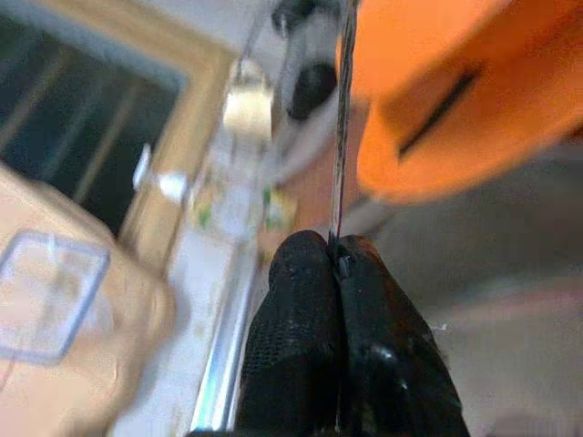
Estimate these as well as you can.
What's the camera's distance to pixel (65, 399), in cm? Depth: 37 cm.
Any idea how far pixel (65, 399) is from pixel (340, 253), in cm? Roughly 42 cm in a straight line.
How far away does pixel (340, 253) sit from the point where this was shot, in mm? Somewhere near 83 mm.
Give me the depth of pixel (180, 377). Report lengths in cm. That's 43 cm.
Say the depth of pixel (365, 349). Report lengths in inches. Approximately 2 in.
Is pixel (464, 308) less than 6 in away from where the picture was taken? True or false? False.
